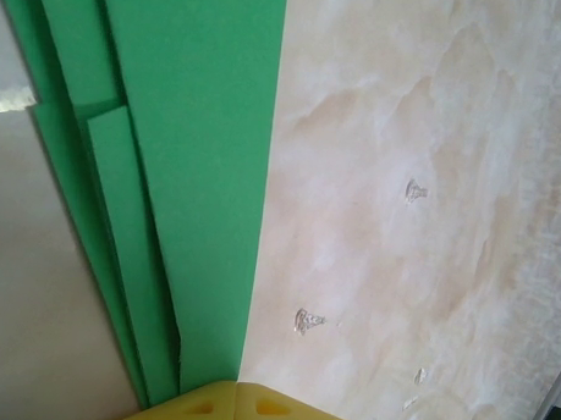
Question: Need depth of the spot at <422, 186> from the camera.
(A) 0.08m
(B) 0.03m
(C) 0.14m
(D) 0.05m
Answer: C

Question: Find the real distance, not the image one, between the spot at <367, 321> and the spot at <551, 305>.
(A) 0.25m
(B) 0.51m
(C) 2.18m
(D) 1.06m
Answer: A

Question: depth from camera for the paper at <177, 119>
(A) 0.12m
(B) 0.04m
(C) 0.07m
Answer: C

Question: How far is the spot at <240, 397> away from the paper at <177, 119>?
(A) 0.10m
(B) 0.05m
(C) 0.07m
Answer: B

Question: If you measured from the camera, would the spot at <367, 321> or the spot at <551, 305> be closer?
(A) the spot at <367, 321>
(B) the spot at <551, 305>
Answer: A

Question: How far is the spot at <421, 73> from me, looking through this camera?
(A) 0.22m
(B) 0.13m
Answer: B

